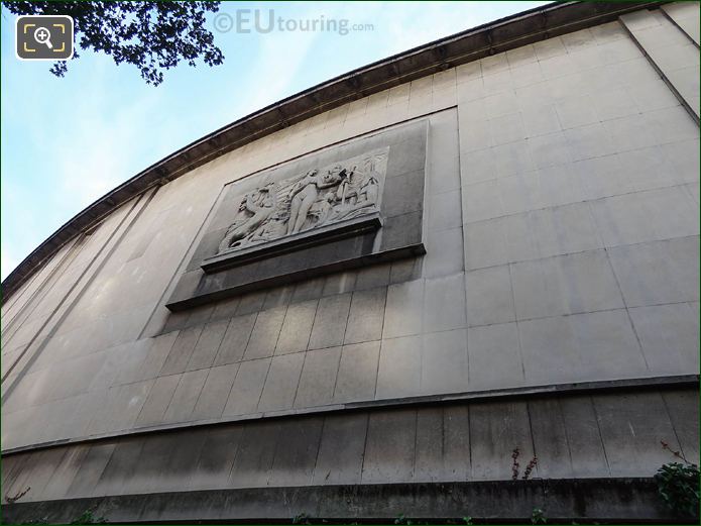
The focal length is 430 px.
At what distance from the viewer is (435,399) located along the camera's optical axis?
648cm

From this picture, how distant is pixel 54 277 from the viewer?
64.0 ft

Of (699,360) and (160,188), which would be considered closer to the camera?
(699,360)

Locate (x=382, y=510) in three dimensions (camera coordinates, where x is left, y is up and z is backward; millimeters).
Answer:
(-423, -3241, -5656)

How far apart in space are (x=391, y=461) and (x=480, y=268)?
3733 mm

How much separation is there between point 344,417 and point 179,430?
352 cm

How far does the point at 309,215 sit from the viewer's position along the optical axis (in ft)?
36.3

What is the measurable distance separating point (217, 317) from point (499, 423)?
698 cm

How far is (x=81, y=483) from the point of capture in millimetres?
8711

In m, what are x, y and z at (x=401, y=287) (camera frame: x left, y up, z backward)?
(-1.00, -0.47, -8.41)

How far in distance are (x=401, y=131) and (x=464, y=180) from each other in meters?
3.34

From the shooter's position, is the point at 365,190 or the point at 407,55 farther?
the point at 407,55

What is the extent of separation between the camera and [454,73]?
1361 cm

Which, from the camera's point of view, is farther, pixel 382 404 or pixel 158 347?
pixel 158 347

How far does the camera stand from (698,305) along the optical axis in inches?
240

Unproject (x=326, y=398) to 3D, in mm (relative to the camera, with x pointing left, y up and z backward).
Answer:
(417, -2329, -7430)

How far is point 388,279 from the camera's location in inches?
342

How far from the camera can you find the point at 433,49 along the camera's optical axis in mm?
13961

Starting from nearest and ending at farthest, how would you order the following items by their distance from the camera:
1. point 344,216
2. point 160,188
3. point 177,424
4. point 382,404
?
point 382,404 → point 177,424 → point 344,216 → point 160,188

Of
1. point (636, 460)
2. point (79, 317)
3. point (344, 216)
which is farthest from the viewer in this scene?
point (79, 317)

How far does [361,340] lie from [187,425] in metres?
3.72

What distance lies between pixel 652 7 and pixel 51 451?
1896cm

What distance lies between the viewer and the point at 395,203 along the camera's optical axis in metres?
9.99
